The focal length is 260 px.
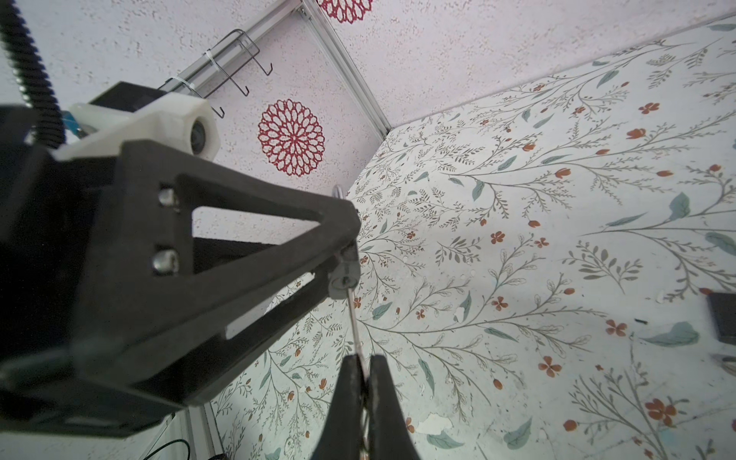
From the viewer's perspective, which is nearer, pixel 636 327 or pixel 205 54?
pixel 636 327

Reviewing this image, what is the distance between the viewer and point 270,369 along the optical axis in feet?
1.321

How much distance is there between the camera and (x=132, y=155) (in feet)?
0.255

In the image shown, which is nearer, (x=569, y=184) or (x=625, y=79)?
(x=569, y=184)

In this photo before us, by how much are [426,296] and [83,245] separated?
0.982ft

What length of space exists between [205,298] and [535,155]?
40.4cm

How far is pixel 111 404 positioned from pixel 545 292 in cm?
28.9

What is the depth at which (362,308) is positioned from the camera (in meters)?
0.365

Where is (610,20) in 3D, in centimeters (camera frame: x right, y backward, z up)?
(37.3, -39.1, 29.0)

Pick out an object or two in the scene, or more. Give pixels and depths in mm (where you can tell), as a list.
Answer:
- key (354, 322)
- keyway (346, 281): 111 mm

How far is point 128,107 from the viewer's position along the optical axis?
123 millimetres

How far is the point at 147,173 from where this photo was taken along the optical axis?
0.253 ft

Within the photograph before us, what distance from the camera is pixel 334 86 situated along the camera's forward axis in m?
0.693

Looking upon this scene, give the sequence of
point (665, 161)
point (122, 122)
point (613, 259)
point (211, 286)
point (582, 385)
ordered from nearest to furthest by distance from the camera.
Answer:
point (211, 286), point (122, 122), point (582, 385), point (613, 259), point (665, 161)

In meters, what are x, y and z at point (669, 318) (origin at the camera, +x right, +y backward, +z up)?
(0.213, -0.180, -0.062)

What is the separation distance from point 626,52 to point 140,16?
0.772m

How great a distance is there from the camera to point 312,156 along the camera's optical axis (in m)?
0.667

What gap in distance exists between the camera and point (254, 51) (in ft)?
1.771
